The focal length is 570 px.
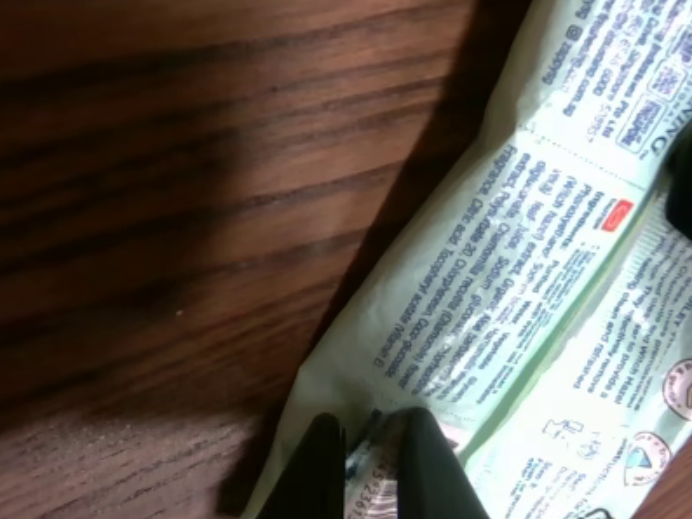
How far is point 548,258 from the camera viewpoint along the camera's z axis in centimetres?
8.5

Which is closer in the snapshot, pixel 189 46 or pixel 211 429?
pixel 189 46

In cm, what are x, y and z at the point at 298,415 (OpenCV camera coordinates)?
(-0.8, 2.7, 9.9)

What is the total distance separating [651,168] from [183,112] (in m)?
0.068

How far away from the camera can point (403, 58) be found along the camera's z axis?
0.085 m

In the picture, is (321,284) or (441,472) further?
(321,284)

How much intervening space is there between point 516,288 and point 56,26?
0.233 feet

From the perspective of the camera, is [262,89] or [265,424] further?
[265,424]

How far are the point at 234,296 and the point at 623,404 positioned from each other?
0.233 feet

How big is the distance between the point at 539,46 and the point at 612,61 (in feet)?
0.033

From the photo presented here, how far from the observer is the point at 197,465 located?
0.099 metres

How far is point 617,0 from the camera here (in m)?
0.073

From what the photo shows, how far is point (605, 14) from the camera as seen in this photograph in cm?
7.4

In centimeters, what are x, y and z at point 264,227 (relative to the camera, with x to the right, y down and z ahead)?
(-1.2, -0.5, 8.7)

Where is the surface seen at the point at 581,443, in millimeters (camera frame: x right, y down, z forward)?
(42, 33, 102)

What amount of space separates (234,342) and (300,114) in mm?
38

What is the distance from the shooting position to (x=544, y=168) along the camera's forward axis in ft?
0.263

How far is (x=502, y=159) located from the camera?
0.264 ft

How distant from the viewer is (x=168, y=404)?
92mm

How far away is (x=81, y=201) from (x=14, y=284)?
1.4 centimetres

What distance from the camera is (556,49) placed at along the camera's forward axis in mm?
76
